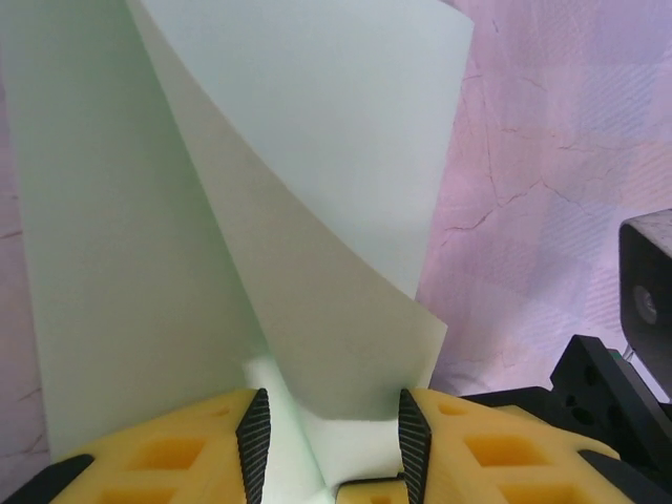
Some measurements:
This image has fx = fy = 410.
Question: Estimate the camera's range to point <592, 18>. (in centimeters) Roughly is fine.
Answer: 16 centimeters

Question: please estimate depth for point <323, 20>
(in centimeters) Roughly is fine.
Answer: 8 centimeters

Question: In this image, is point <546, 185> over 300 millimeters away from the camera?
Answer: No

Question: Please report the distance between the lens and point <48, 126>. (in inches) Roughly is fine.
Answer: 2 inches

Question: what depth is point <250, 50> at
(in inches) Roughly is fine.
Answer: 3 inches

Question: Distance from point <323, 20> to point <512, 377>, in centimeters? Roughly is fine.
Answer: 22 centimeters

